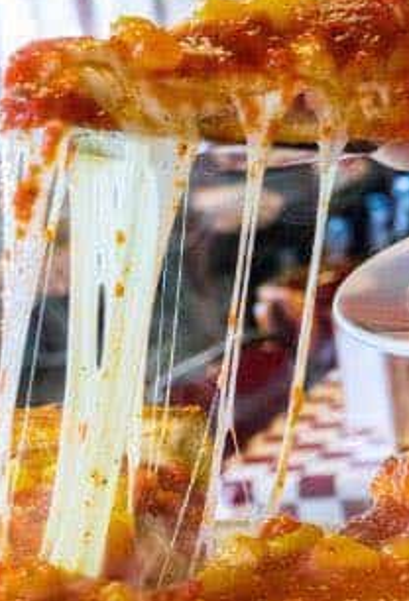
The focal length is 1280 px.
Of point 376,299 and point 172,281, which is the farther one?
point 172,281

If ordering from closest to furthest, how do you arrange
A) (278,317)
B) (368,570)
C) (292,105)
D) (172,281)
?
(368,570) < (292,105) < (172,281) < (278,317)

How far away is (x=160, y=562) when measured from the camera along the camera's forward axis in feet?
3.43

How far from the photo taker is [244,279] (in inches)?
43.3

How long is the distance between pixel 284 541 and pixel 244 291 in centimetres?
22

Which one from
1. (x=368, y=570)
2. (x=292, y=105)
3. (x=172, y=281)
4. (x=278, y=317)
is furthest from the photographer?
(x=278, y=317)

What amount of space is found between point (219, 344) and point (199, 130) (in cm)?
69

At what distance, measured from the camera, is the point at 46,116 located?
3.23 feet

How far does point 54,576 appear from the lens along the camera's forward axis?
974 millimetres

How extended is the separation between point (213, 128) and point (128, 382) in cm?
23

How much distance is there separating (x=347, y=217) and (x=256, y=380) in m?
2.50

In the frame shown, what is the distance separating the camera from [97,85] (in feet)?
3.28

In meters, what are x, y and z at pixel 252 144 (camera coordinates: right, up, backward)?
(0.04, 0.13, -1.08)

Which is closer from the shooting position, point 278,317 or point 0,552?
point 0,552

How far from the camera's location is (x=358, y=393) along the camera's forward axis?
2.54 m

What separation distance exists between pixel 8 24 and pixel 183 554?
607 cm

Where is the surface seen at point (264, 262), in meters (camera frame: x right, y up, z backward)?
(0.20, 0.13, -4.36)

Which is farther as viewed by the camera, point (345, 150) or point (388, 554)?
point (345, 150)

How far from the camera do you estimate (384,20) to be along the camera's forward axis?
43.7 inches

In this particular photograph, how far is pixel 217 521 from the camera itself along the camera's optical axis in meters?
1.19

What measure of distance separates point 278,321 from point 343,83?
1.50 meters

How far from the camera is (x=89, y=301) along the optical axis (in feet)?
3.78

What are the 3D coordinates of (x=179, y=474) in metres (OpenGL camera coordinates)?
(-0.02, -0.16, -1.19)
